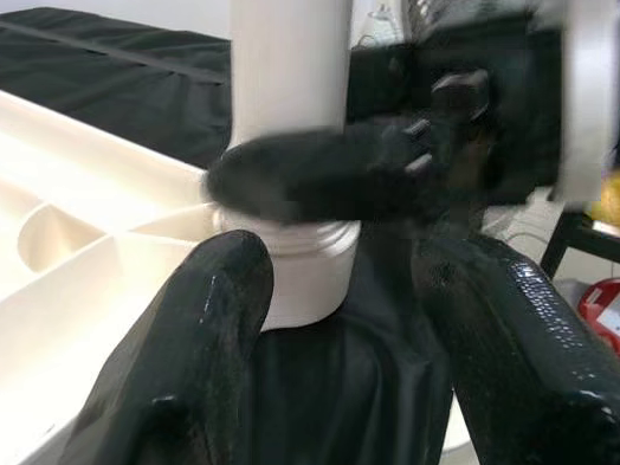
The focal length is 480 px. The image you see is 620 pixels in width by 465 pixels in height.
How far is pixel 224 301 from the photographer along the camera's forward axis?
70 millimetres

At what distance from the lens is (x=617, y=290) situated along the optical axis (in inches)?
41.01

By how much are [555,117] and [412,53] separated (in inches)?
2.05

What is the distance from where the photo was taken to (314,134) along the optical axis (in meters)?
0.125

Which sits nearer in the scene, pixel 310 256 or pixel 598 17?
pixel 598 17

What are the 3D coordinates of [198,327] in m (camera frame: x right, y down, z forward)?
(-0.015, 0.012, 0.063)

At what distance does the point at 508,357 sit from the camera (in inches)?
2.53

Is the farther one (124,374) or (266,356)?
(266,356)

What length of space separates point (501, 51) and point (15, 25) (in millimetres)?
579

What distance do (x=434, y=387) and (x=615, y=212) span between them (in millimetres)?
860

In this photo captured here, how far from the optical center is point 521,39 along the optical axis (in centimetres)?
11.3

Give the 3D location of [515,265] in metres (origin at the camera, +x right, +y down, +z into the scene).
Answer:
(0.030, 0.005, 0.071)

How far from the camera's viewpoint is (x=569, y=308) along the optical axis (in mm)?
65

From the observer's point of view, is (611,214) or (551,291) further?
(611,214)

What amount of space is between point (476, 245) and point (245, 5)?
9.5cm

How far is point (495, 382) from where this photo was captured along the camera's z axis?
0.221 ft

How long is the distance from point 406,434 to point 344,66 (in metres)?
0.118

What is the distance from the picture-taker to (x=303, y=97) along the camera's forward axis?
0.137 m

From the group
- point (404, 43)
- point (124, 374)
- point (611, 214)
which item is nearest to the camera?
point (124, 374)

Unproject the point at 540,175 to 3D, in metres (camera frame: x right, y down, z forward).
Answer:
(0.056, -0.014, 0.118)

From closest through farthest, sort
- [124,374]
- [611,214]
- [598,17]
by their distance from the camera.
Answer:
[124,374]
[598,17]
[611,214]

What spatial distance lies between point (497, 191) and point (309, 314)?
3.59 inches

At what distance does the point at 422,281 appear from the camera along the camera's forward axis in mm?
93
